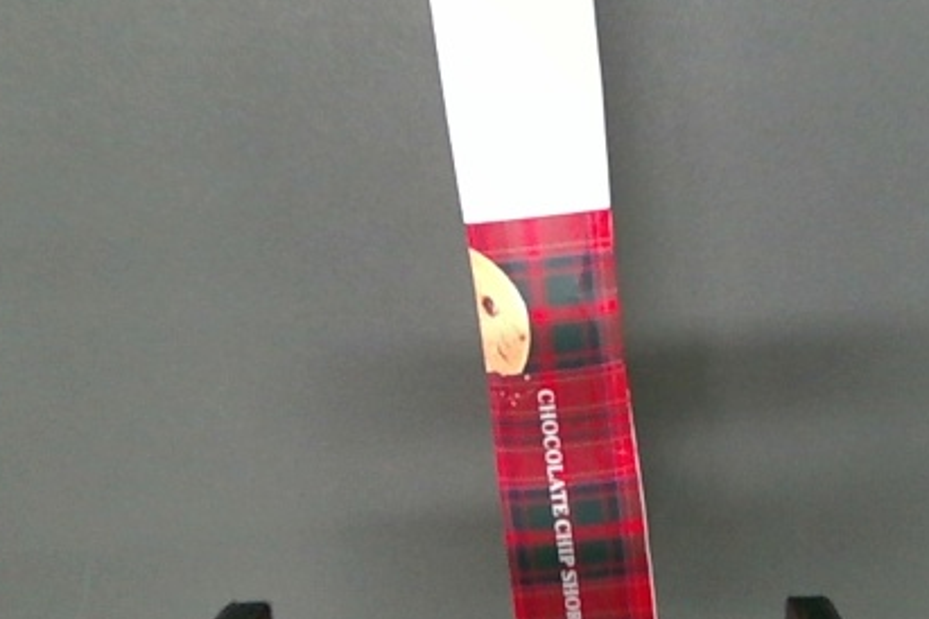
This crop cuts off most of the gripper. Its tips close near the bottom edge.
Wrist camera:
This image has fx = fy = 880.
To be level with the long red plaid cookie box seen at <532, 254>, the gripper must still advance 0.063 metres.
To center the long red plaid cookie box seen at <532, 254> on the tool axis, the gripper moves 0.001 metres to the left and 0.059 metres up.
